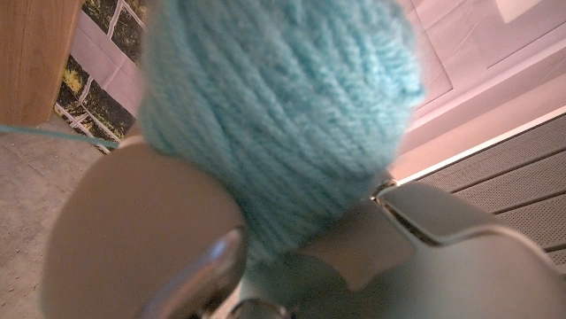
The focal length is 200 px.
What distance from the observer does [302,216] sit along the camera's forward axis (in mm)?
70

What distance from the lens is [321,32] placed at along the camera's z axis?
57mm

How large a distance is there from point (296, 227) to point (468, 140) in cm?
54.3

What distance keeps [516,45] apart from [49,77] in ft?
3.857

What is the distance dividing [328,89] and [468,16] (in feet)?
1.586

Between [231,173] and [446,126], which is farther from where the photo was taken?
[446,126]

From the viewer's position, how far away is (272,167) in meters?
0.065

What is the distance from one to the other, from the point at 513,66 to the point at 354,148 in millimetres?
527

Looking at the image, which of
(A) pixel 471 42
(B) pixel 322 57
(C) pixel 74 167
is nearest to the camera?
(B) pixel 322 57

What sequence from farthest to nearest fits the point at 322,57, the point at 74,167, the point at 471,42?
the point at 74,167, the point at 471,42, the point at 322,57

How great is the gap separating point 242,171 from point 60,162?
0.999 meters

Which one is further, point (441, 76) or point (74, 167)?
point (74, 167)

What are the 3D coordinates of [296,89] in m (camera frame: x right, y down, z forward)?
(0.004, -0.023, 0.061)

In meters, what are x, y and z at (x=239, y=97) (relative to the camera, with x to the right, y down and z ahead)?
(-0.014, -0.021, 0.061)

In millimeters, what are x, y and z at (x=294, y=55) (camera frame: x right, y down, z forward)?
(3, -32, 59)

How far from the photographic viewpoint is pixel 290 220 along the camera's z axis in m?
0.070

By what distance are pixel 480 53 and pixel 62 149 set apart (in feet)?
4.019

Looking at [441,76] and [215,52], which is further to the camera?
[441,76]

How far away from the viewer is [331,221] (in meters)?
0.073

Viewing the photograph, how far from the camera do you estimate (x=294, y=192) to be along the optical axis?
6.7cm

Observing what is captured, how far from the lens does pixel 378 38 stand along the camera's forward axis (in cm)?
6.2

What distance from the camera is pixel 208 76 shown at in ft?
0.203

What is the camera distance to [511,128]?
395 millimetres
